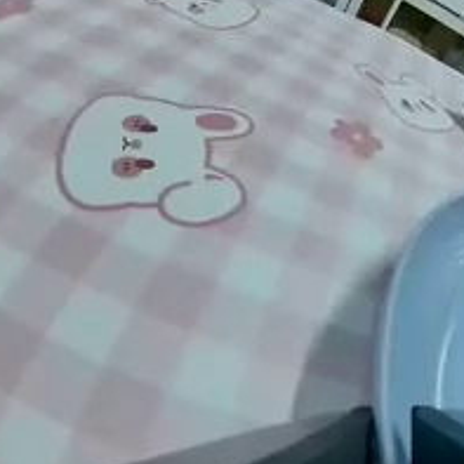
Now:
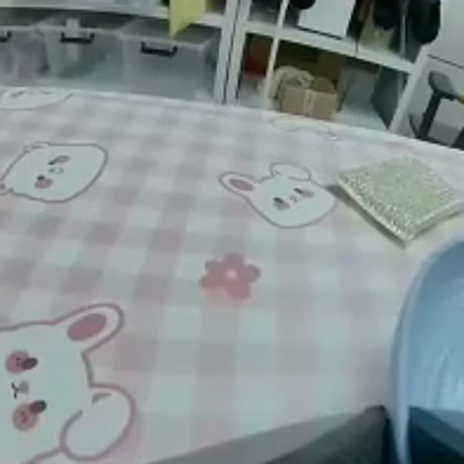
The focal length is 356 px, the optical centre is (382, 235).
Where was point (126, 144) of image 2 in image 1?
[276, 11]
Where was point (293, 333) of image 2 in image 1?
[404, 202]
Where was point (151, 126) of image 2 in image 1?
[300, 7]
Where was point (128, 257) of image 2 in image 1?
[266, 88]
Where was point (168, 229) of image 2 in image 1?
[306, 83]
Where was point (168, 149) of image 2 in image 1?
[313, 29]
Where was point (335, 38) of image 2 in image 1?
[455, 15]
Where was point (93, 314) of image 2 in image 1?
[224, 114]
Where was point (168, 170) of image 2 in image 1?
[311, 43]
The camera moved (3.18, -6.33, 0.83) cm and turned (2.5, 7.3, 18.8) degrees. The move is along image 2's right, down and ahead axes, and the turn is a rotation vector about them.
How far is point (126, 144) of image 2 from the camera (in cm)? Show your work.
Same point in image 1: (276, 11)
Lens distortion: too large to triangulate
Depth ≈ 26.1 cm
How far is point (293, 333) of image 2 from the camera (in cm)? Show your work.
Same point in image 1: (404, 202)
Lens distortion: small
Without the rotation = (404, 202) rotated by (-2.5, -7.3, -18.8) degrees = (350, 219)
Disparity in y = 219 − 333 = -114 px
Pixels from centre = 219 − 235 = -16 px
Depth = (focal length × move down − pixels from centre × move ahead) ÷ disparity = (356 × (-6.33) − (-16) × 0.83) ÷ (-114) = (-2253.48 − (-13.28)) ÷ (-114) = -2240.2 ÷ (-114) = 19.7 cm
